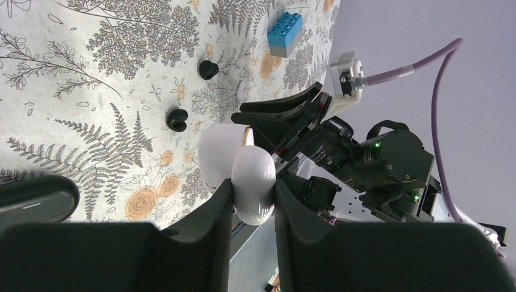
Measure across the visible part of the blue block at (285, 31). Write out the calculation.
True size ~ 3.9 cm
Edges: (275, 23), (294, 38)
Size in the image = sqrt((294 - 275)**2 + (38 - 23)**2) = 24 px
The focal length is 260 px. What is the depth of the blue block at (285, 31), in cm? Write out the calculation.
Depth = focal length * true size / size in the image = 260 * 3.9 / 24 = 42.2 cm
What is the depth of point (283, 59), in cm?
49.0
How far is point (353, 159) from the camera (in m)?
0.331
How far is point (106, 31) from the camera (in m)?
0.200
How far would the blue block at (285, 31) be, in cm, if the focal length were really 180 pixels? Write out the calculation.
Depth = focal length * true size / size in the image = 180 * 3.9 / 24 = 29.2 cm
